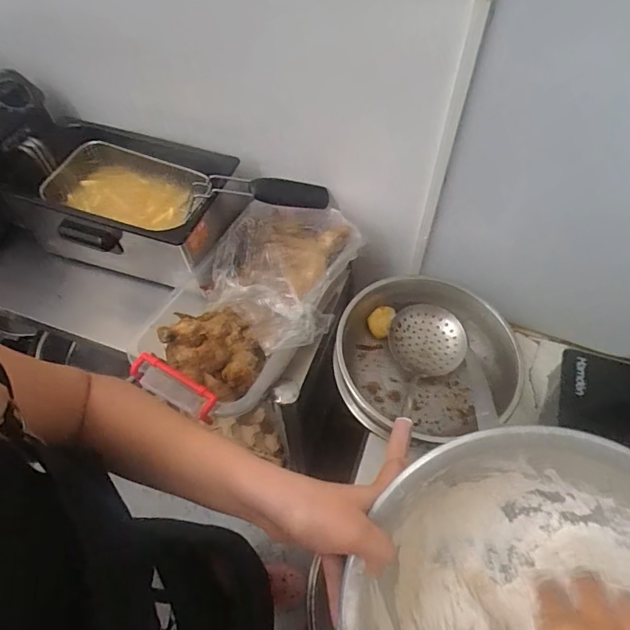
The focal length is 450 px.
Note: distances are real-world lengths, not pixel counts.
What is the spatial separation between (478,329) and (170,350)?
0.447m

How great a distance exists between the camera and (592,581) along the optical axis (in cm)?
31.0

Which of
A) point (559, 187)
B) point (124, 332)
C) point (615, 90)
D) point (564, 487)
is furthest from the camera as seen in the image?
point (124, 332)

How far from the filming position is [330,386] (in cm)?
94.6

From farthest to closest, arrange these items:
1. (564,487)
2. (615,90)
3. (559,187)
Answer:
(559,187) > (615,90) > (564,487)

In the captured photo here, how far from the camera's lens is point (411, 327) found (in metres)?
0.705

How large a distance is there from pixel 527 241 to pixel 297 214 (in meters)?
0.376

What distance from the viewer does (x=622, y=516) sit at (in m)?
0.340

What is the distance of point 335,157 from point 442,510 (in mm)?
481

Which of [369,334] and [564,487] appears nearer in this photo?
[564,487]

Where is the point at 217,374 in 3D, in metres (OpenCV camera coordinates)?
(-0.120, 0.073, 0.557)

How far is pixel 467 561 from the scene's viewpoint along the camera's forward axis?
1.288 feet

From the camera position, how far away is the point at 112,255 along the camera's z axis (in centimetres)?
66.2

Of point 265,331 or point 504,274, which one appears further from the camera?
point 504,274

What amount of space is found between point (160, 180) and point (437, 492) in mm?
587

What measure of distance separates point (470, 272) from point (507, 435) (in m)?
0.549

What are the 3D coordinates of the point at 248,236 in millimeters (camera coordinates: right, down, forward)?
(-97, -115, 661)

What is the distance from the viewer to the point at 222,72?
0.472 meters

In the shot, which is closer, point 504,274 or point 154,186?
point 154,186

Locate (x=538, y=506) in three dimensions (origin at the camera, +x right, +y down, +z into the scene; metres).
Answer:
(0.191, 0.164, 0.387)

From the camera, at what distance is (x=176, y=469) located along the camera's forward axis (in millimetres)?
327

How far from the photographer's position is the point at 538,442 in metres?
0.296

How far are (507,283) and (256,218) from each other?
450 mm
